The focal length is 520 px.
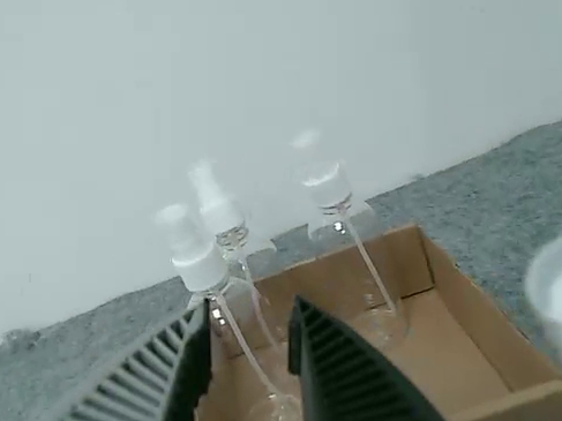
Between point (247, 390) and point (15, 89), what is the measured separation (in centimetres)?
30.0

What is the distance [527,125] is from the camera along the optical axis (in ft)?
1.720

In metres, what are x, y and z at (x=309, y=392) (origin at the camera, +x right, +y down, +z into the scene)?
(0.005, 0.033, 0.093)

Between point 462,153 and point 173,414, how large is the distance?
1.575 feet

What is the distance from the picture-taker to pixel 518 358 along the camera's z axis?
0.810 ft

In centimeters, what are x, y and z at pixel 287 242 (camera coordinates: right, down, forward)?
(0.7, 3.1, 49.0)

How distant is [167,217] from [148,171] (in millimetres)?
238

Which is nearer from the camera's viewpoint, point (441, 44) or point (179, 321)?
point (179, 321)

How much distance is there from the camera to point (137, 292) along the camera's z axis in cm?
49.8

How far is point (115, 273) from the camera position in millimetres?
490

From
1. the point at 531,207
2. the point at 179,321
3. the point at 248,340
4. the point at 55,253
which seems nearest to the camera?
the point at 179,321

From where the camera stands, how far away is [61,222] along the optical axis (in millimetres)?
462

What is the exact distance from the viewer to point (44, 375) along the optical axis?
16.70 inches

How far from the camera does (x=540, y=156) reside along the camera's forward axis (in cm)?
48.2

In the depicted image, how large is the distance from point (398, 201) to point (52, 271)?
1.082 ft

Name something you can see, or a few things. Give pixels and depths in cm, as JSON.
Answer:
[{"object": "pale wall", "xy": [240, 34], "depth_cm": 43.6}, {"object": "spray tops", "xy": [203, 262], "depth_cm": 24.2}]

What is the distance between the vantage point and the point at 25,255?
46.6 cm

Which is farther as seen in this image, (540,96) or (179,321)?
(540,96)
